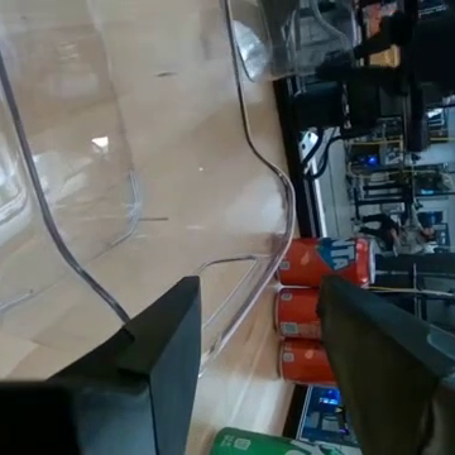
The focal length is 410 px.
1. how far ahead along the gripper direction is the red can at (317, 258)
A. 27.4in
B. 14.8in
B.
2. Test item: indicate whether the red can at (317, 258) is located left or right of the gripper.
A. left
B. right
B.
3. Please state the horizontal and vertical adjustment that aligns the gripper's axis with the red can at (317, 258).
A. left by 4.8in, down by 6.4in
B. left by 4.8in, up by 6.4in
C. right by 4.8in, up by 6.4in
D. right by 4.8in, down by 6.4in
D.
